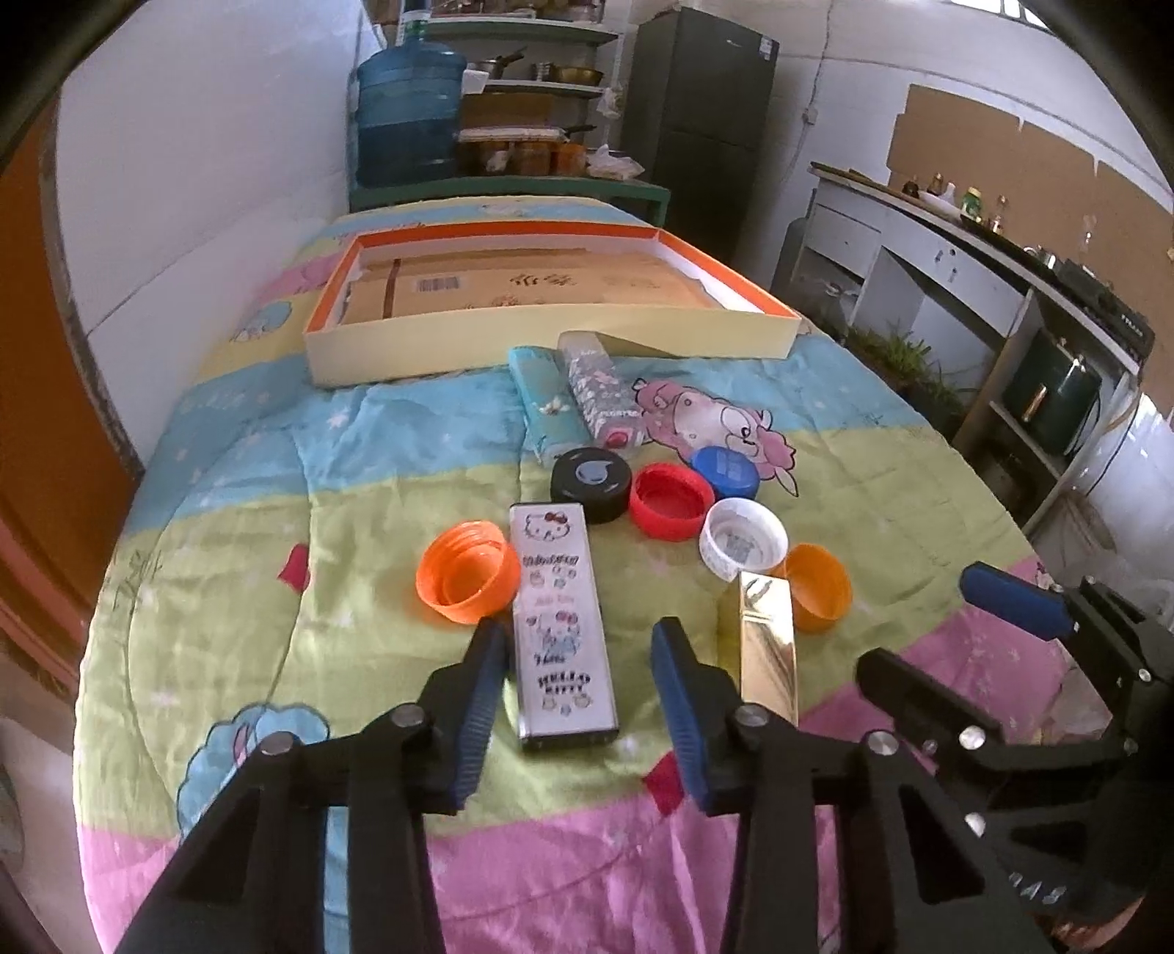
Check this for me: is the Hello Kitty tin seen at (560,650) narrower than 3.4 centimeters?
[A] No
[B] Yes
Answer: [B]
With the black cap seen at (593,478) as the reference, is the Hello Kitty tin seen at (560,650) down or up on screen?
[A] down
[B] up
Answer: [A]
